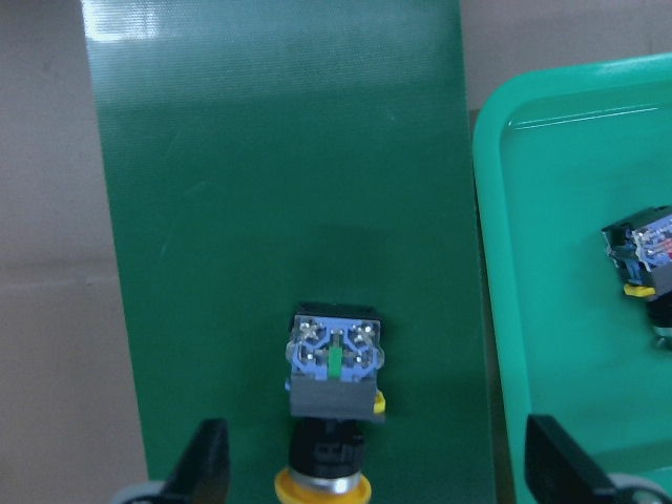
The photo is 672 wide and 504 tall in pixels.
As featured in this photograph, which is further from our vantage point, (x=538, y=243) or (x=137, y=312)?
(x=538, y=243)

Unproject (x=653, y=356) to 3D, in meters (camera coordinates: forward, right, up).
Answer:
(0.286, 0.185, -0.064)

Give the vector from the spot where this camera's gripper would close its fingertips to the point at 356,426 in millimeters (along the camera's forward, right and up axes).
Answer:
(35, -5, -12)

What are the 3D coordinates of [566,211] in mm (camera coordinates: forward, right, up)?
(275, 127, 21)

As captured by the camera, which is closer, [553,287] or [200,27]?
[200,27]

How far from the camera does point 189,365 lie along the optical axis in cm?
19.8

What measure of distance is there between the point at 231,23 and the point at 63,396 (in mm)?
218

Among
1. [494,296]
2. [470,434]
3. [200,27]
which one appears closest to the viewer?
[200,27]

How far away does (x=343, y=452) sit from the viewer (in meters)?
0.18

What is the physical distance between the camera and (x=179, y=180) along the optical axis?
191mm

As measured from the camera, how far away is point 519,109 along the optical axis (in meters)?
0.24

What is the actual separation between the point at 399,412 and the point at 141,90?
167 millimetres

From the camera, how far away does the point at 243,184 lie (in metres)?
0.19

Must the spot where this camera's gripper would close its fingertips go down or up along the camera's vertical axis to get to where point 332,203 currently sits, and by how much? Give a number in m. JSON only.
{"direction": "up", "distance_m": 0.079}

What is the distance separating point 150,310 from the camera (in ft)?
0.64

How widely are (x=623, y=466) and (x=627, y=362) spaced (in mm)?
64

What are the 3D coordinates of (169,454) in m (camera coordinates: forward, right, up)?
(0.201, -0.072, -0.085)

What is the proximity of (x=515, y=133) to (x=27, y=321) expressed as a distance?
286mm

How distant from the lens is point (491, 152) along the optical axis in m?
0.24

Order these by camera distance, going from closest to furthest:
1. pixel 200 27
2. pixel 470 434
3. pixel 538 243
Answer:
pixel 200 27, pixel 470 434, pixel 538 243

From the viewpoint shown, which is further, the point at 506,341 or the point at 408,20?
the point at 506,341

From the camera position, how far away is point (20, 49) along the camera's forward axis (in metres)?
0.25

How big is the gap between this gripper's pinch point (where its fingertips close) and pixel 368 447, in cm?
5.4

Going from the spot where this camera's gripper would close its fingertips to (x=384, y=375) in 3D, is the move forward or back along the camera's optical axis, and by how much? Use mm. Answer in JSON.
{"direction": "forward", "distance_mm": 46}

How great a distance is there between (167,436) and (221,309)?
0.190 feet

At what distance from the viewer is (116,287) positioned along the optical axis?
26.5 centimetres

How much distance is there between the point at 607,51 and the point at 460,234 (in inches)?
6.32
